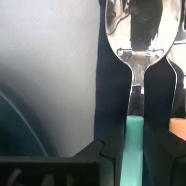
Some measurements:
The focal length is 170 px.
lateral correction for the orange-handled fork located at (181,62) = right
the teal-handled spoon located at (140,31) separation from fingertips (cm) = 6
